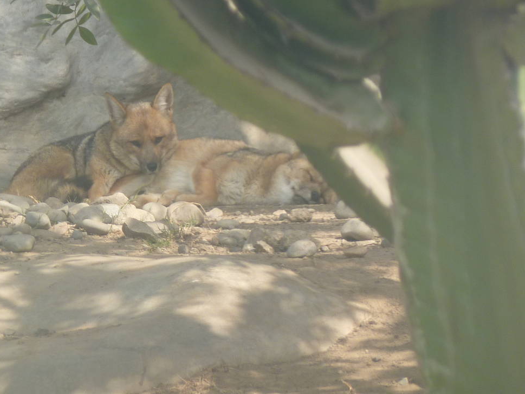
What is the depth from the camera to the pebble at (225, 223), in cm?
1507.9
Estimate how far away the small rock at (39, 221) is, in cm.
1509.4
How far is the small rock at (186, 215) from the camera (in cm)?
1516.0
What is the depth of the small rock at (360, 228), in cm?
1487.9
